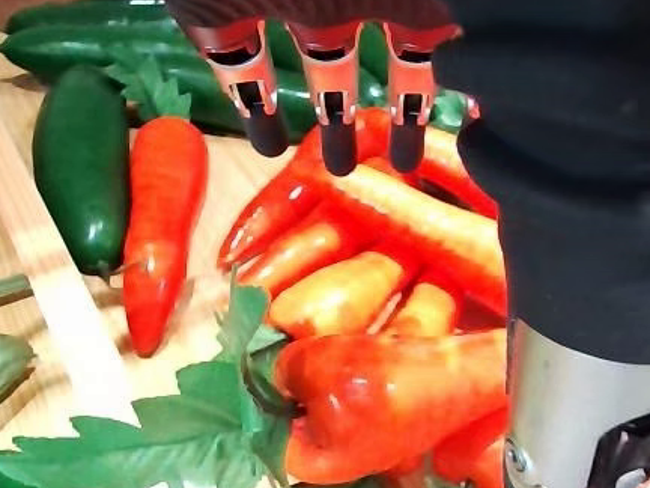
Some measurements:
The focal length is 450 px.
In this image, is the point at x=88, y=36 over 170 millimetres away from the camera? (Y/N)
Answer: Y
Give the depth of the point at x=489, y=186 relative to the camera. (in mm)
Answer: 64 millimetres
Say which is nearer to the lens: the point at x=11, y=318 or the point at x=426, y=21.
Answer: The point at x=426, y=21
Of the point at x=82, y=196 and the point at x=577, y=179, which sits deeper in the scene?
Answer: The point at x=82, y=196
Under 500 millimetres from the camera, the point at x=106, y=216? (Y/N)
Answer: Y
